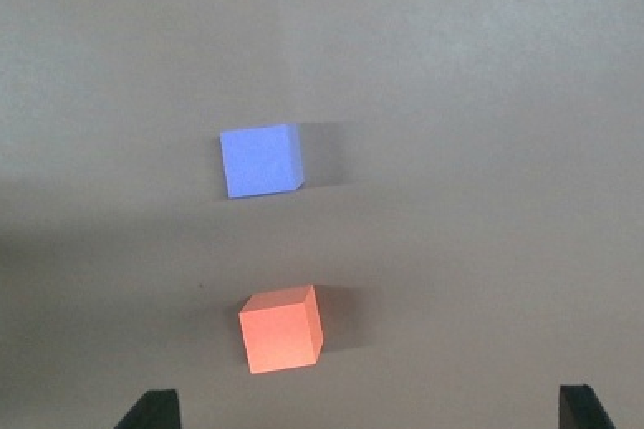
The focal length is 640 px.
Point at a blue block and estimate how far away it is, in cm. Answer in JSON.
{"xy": [264, 154], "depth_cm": 57.0}
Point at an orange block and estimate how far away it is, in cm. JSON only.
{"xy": [278, 320], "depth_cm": 59.3}
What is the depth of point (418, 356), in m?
0.659
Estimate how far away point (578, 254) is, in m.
0.647
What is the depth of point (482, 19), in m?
0.619
